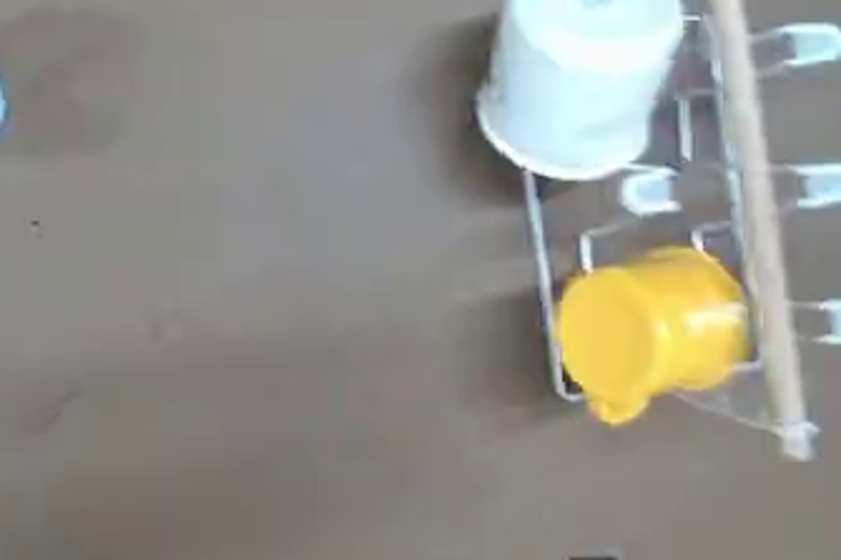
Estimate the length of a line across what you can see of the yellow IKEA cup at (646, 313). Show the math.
Physical size ≈ 6.5 cm
Edges: (627, 264), (677, 387)
Size in pixels = √((677 - 627)² + (387 - 264)²) = 133 px
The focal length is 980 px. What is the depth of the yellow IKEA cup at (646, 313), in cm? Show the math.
Distance from the camera = focal length × physical size / size in pixels = 980 × 6.5 / 133 = 47.9 cm
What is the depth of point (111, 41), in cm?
60.9
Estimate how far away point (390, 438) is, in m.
0.612
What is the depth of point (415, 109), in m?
0.617
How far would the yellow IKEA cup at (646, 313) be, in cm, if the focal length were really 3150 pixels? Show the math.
Distance from the camera = focal length × physical size / size in pixels = 3150 × 6.5 / 133 = 153.9 cm
